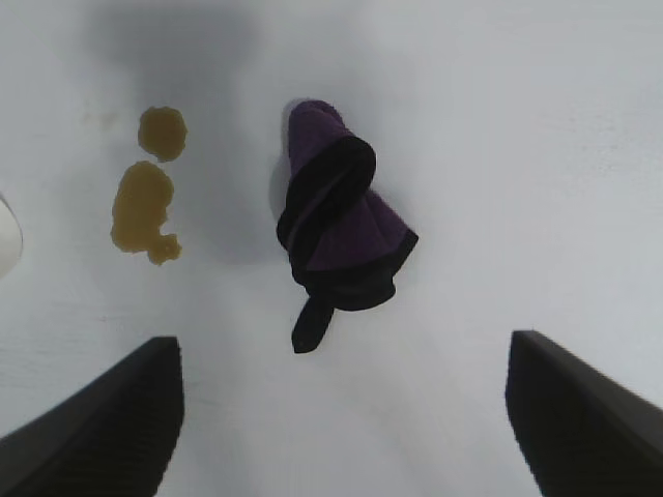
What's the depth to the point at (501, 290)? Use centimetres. Roughly 27.4 cm
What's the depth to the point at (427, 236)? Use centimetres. Roughly 27.9 cm
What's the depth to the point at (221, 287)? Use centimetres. Roughly 31.0 cm
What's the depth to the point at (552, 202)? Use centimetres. Roughly 26.3 cm
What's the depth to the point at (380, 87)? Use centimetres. Roughly 27.6 cm
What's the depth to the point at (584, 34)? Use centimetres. Roughly 25.2 cm
